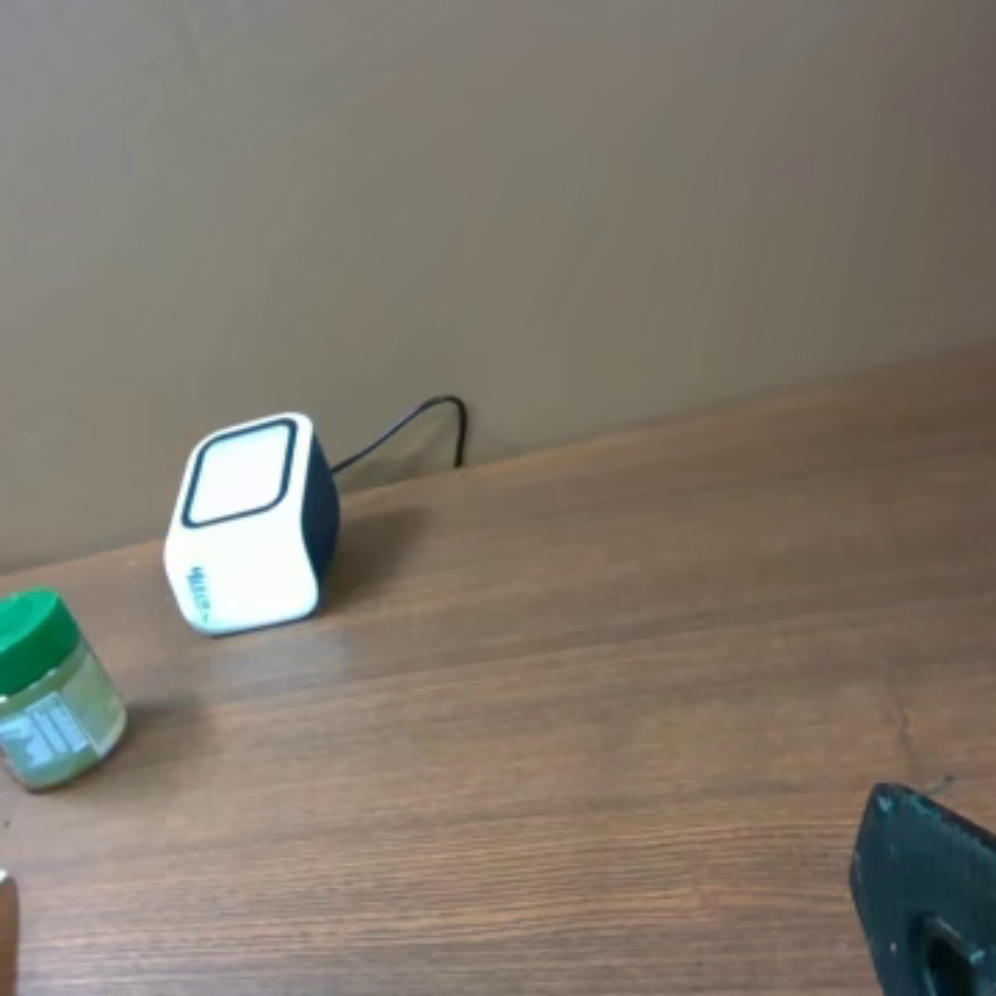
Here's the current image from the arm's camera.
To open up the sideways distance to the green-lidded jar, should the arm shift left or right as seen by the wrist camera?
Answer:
Right
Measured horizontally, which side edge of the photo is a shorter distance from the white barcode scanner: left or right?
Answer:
Left
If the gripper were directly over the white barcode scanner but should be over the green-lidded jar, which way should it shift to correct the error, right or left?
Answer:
Left
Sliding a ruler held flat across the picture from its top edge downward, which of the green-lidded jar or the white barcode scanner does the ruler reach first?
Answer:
The white barcode scanner
